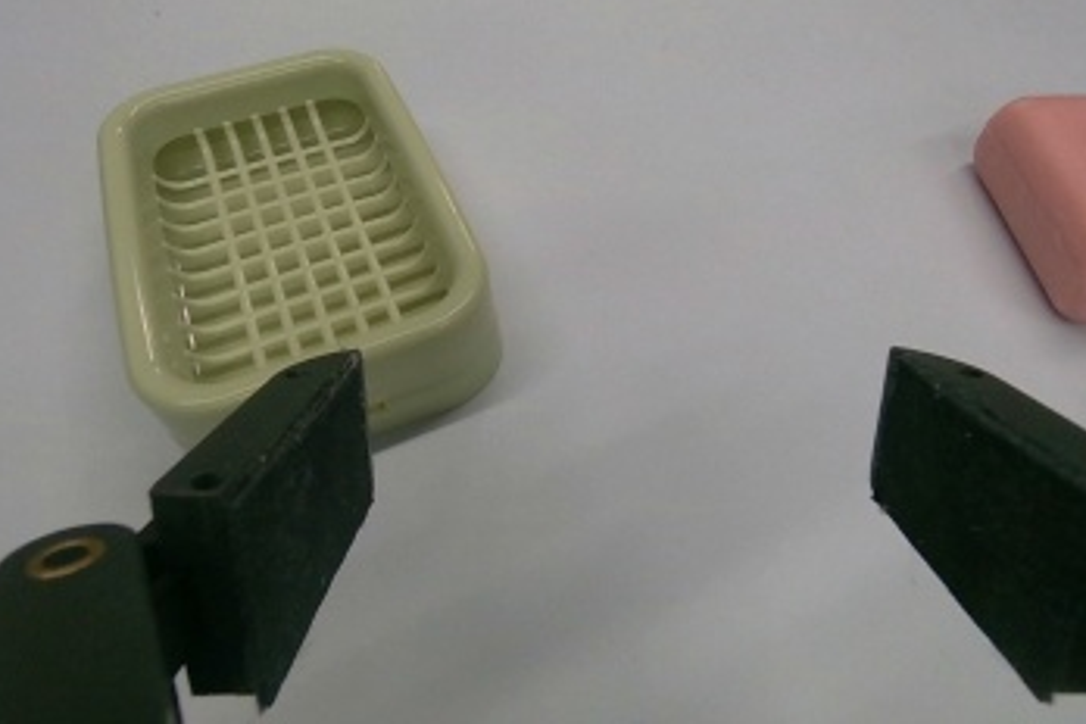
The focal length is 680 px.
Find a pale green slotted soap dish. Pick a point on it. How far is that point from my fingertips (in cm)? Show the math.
Where the fingertips would meet: at (610, 394), depth: about 11.4 cm
Pale green slotted soap dish: at (298, 254), depth: about 18.6 cm
Forward = object depth - fingertip depth = 18.6 - 11.4 = 7.2 cm
Right of the fingertips: about -8.0 cm
Down from the fingertips: about -3.4 cm
Distance = sqrt(forward^2 + right^2 + down^2) = sqrt(7.2^2 + (-8.0)^2 + (-3.4)^2) = 11.3 cm
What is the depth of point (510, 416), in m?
0.177
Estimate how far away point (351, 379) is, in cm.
9.0
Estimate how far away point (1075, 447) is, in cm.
6.9
